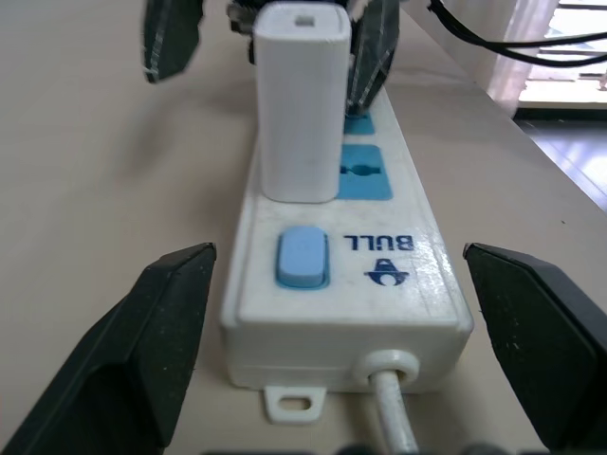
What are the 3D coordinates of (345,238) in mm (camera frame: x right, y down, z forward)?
(12, 3, 105)

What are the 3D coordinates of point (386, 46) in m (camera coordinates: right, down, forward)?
(0.030, -0.066, 0.134)

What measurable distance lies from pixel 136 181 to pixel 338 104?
0.376 ft

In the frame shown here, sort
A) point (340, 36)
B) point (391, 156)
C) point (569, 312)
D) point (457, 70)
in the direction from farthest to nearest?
point (457, 70) → point (391, 156) → point (340, 36) → point (569, 312)

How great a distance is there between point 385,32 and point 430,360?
0.113 metres

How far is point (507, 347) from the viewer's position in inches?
3.24

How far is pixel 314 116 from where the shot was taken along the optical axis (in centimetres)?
9.8

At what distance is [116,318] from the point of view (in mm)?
64

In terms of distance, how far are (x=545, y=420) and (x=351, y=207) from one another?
0.070m

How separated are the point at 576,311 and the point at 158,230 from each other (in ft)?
0.447

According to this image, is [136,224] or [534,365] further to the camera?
[136,224]

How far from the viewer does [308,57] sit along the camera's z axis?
0.289 ft

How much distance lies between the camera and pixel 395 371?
9.4 centimetres

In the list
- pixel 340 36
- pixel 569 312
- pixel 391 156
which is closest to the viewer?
pixel 569 312

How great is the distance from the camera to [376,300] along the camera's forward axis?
0.090 meters

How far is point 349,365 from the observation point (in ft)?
0.315

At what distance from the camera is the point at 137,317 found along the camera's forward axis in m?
0.064

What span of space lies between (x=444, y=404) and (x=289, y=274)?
0.201 feet

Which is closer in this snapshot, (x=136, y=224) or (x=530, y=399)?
(x=530, y=399)

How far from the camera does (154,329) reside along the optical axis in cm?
6.5

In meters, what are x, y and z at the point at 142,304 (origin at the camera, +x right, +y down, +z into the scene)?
(-0.029, 0.014, 0.066)

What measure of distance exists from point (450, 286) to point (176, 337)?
6.6cm
